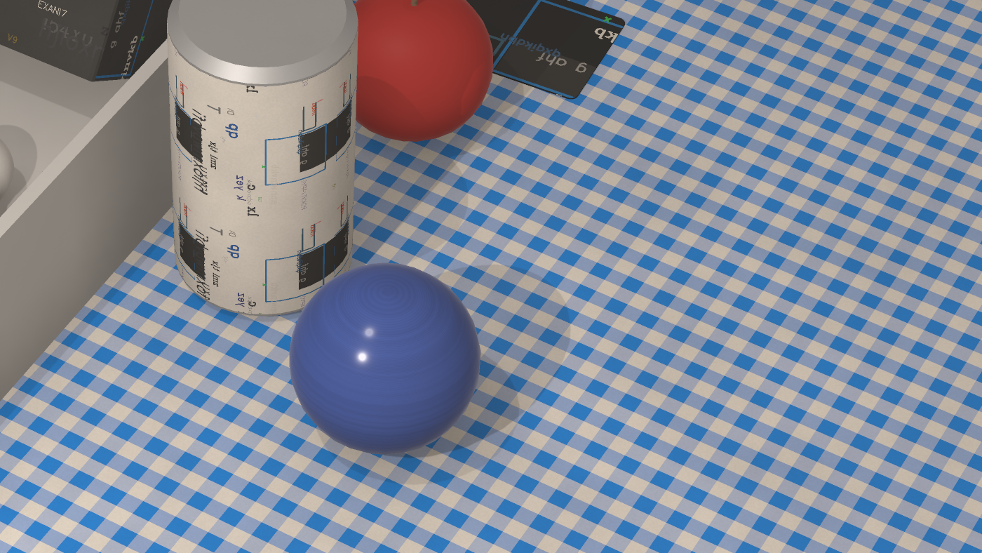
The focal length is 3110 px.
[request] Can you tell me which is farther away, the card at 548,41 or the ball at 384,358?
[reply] The card
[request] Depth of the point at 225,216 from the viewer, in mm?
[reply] ~1103 mm
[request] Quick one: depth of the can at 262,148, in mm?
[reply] ~1077 mm
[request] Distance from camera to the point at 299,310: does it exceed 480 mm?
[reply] Yes
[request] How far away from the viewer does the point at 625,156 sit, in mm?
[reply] ~1212 mm
